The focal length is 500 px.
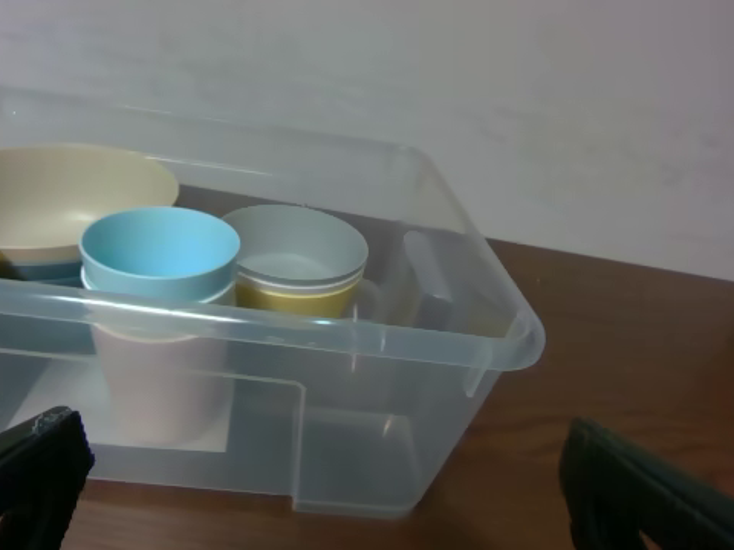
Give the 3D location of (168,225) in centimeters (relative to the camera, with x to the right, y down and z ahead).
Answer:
(-10.7, -2.7, 26.0)

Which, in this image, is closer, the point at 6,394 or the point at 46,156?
the point at 6,394

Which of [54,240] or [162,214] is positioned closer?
[162,214]

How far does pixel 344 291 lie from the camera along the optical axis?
14.15 inches

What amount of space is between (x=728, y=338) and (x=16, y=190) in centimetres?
66.5

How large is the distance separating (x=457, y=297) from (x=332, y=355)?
0.115 meters

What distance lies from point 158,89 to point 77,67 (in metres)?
0.097

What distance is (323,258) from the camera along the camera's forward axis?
1.420 ft

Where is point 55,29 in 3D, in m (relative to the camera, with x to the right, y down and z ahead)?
(-0.342, -0.271, 0.509)

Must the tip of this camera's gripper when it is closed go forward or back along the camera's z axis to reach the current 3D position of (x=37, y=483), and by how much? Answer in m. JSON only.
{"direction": "back", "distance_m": 0.019}

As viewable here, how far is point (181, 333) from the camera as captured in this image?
18.3 centimetres

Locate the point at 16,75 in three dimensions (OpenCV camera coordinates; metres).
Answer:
(-0.409, -0.233, 0.535)

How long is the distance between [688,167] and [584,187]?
4.53 inches

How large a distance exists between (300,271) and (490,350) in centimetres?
25.2

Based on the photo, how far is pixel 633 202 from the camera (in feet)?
2.071

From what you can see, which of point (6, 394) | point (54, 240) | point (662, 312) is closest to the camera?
point (6, 394)

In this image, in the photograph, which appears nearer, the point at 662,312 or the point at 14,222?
the point at 14,222

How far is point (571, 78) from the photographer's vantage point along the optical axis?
55.7 cm

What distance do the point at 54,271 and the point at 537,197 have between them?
529mm

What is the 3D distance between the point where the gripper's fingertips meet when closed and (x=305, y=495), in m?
0.193

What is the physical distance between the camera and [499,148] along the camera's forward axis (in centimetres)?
59.1

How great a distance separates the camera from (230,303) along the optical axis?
9.60 inches

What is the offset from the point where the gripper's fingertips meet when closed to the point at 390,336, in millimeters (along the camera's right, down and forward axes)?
(18, -11, 96)

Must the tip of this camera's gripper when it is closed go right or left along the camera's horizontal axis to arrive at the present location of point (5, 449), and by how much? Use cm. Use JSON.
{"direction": "left", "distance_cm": 4.4}

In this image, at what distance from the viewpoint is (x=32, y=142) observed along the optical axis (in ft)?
1.271

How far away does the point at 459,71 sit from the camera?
1.782 ft

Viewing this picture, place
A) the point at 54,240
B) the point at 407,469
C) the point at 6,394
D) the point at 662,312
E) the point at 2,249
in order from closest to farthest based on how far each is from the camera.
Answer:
the point at 6,394 < the point at 407,469 < the point at 2,249 < the point at 54,240 < the point at 662,312
